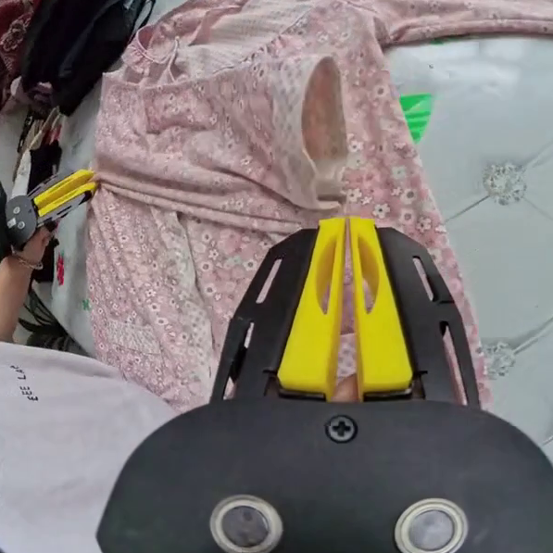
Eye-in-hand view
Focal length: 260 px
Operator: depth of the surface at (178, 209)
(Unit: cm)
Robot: 26.5 centimeters.
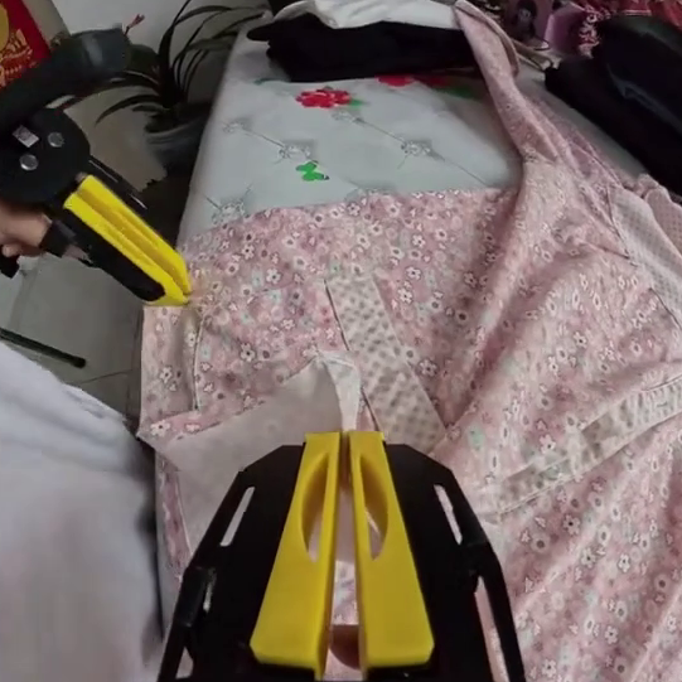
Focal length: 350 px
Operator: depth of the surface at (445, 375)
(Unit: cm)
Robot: 22.5 centimeters.
